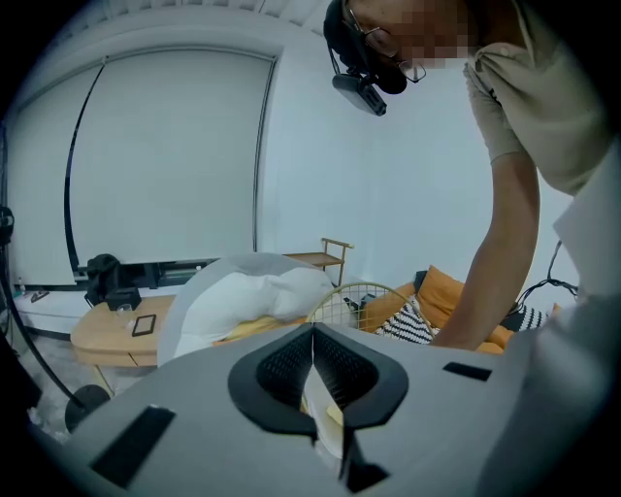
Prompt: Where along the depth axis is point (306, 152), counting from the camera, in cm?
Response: 105.6 cm

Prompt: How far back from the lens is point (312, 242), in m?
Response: 1.279 m

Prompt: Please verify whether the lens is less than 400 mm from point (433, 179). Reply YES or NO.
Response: NO

